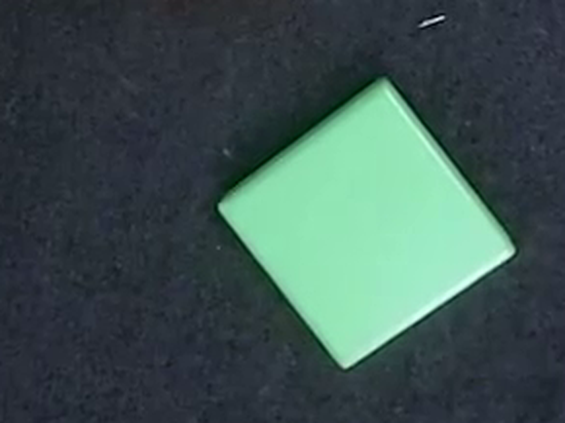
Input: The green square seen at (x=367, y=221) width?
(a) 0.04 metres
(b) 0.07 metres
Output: (a) 0.04 metres
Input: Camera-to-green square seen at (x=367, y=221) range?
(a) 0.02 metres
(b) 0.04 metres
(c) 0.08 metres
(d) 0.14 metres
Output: (d) 0.14 metres
